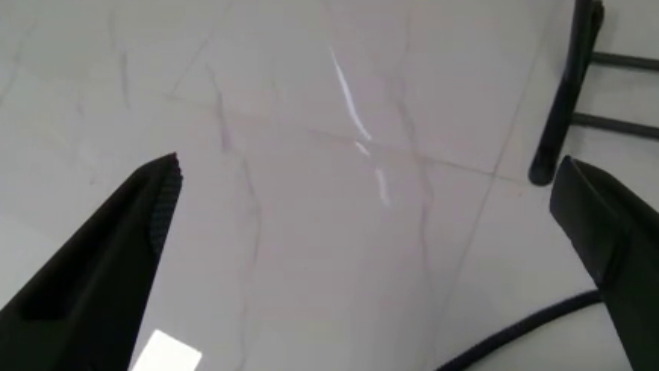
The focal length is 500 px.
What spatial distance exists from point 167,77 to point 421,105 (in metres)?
0.650

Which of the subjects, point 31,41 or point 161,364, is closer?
point 161,364

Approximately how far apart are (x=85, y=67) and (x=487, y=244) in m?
1.150

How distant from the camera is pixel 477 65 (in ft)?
3.217

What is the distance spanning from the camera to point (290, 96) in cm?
108.3

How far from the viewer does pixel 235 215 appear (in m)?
0.978

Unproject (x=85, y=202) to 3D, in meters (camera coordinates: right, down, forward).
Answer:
(-0.550, 0.038, 1.106)

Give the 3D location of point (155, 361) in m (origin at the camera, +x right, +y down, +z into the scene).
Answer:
(-0.314, 0.318, 0.886)

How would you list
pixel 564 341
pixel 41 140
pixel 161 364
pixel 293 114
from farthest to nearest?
1. pixel 41 140
2. pixel 293 114
3. pixel 161 364
4. pixel 564 341

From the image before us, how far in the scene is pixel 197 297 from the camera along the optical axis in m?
0.919

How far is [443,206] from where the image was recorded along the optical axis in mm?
863

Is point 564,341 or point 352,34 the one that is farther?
point 352,34

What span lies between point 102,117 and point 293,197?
23.52 inches

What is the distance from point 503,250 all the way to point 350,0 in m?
0.700

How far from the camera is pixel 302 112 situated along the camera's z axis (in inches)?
41.32

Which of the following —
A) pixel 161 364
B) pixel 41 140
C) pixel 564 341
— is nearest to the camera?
pixel 564 341

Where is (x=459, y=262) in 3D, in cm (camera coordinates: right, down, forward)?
(21.5, 12.8, 81.1)

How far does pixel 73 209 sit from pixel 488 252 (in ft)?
2.930

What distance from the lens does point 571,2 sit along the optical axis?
986 millimetres

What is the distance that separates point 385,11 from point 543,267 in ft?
2.186

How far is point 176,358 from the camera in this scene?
87.7cm

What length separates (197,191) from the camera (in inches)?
40.68

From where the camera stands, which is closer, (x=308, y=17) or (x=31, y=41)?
(x=308, y=17)
